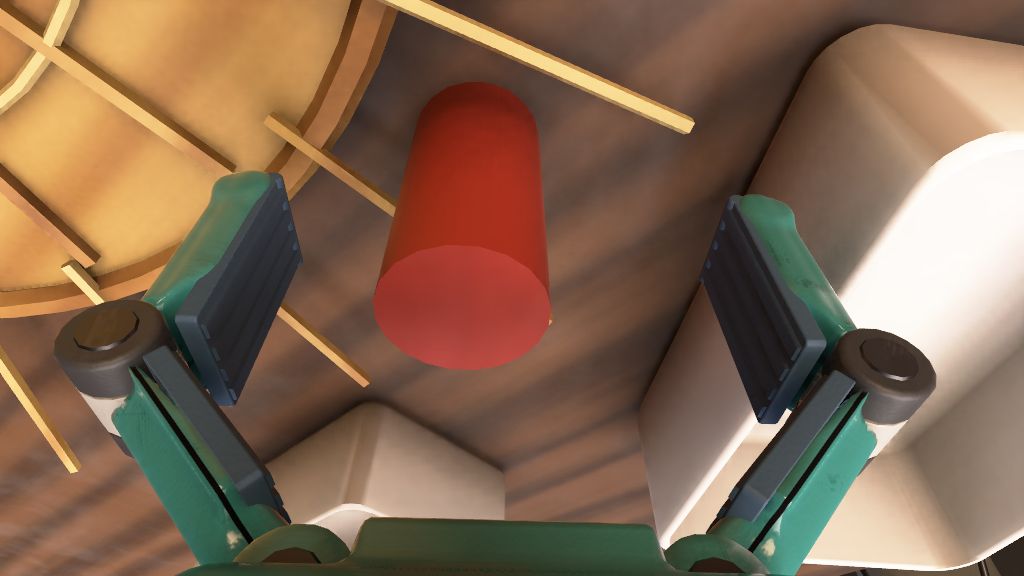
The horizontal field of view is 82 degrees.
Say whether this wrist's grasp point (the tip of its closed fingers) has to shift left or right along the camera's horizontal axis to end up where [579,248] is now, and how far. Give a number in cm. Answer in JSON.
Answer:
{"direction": "right", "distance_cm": 2.4}

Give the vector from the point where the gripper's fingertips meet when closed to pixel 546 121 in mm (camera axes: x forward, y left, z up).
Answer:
(30, -11, 33)

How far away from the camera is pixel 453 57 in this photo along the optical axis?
0.154 meters

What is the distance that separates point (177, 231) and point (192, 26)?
2.55 inches

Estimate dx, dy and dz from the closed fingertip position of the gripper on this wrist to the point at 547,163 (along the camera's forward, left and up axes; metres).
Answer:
(0.040, -0.012, 0.023)

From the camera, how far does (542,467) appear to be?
0.294 m

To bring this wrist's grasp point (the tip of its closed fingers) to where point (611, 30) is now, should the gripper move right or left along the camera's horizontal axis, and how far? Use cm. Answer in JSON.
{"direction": "right", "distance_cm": 2.7}

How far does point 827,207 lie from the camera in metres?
0.137

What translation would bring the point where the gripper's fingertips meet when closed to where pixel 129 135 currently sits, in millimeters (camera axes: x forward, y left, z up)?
(18, 99, 26)

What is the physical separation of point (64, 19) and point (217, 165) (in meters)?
0.043

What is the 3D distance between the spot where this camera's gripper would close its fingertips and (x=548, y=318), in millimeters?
27

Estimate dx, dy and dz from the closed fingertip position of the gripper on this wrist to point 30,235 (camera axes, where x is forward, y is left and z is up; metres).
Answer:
(0.040, 0.143, 0.001)

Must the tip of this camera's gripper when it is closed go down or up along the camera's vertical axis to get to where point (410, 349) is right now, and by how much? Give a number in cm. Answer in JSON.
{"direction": "down", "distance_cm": 2.8}

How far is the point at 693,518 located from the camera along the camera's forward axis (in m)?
0.232

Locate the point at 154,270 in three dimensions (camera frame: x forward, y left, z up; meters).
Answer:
(0.178, 0.109, 0.005)

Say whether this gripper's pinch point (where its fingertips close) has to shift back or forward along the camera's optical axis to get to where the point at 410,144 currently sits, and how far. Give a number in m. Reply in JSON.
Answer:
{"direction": "forward", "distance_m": 0.035}

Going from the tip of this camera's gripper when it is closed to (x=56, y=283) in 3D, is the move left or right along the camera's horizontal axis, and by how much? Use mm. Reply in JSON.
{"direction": "left", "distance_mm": 146}

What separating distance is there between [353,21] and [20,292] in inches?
5.93

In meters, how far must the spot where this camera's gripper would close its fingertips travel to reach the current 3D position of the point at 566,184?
0.051

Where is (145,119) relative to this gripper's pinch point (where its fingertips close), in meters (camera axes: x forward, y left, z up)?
(0.010, 0.090, 0.028)
